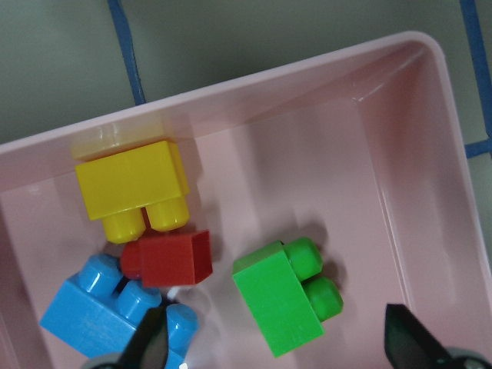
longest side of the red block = 63 millimeters
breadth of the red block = 35 millimeters
